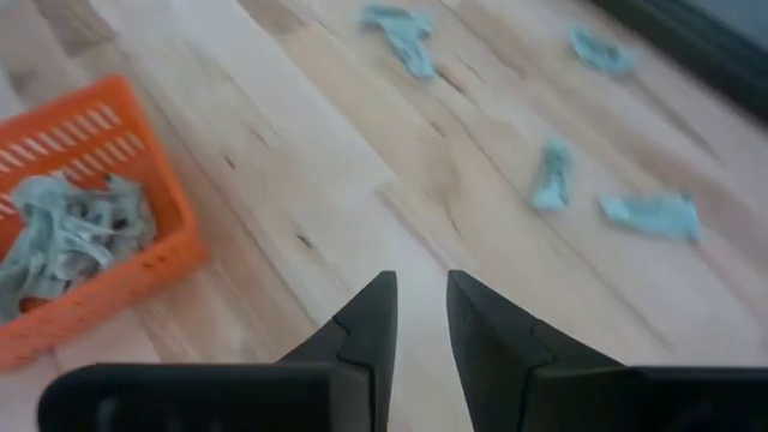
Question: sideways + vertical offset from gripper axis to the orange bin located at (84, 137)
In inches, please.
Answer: 7.4 inches to the left, 0.8 inches up

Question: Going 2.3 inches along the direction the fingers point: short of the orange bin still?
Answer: Yes

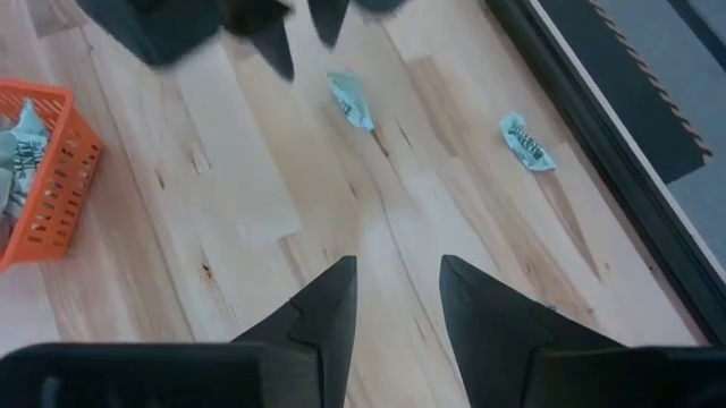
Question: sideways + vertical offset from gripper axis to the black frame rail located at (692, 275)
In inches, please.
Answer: 8.8 inches to the right, 3.2 inches down

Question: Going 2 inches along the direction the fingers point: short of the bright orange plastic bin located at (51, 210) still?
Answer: Yes

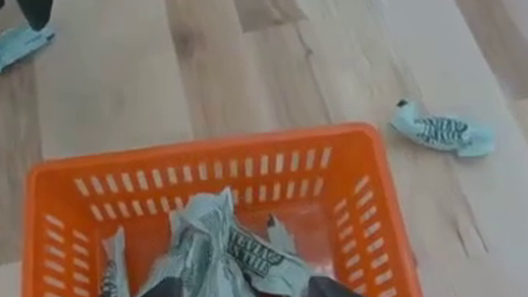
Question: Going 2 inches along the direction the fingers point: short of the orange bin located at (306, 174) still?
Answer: Yes

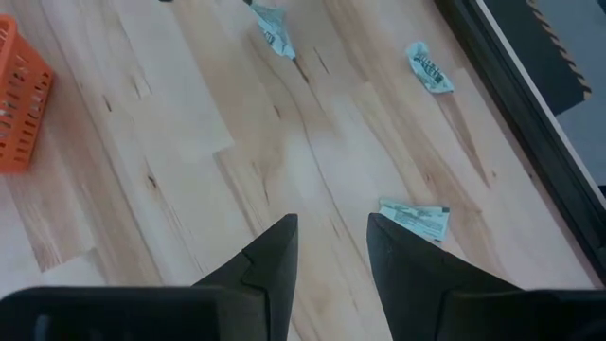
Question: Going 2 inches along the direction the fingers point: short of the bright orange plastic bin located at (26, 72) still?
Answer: Yes

